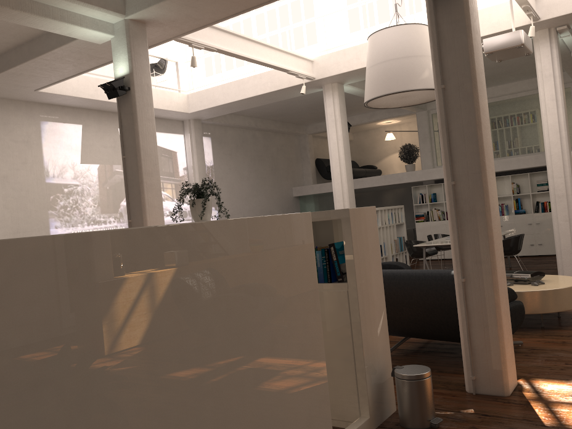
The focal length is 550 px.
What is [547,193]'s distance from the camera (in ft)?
53.8

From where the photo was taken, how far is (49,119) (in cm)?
1237

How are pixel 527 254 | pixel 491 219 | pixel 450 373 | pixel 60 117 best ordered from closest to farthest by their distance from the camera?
pixel 491 219
pixel 450 373
pixel 60 117
pixel 527 254

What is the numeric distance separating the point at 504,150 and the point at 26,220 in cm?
1384

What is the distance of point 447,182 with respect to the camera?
541cm

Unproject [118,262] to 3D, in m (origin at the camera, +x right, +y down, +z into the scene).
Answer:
(-0.81, 0.24, 2.65)

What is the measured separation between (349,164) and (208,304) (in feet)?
34.6

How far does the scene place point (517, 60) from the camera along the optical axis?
14169 millimetres

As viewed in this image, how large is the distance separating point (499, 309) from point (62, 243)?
419 cm

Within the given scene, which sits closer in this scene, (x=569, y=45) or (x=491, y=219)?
(x=491, y=219)

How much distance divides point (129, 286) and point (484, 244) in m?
3.69

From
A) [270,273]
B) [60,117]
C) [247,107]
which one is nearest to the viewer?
[270,273]

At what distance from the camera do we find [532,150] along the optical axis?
16840 millimetres

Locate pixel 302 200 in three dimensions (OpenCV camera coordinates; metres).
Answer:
(0.64, -0.55, 20.76)

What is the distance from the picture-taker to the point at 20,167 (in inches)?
461

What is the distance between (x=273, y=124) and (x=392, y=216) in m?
6.25

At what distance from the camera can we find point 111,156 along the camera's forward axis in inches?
541

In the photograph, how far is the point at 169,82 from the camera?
48.2 ft

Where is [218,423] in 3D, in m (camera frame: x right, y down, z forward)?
(-0.39, 1.20, 3.14)

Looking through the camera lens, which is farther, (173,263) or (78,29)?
(78,29)

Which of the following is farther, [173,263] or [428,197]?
[428,197]

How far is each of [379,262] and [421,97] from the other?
484 cm

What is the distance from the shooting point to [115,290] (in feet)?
8.60
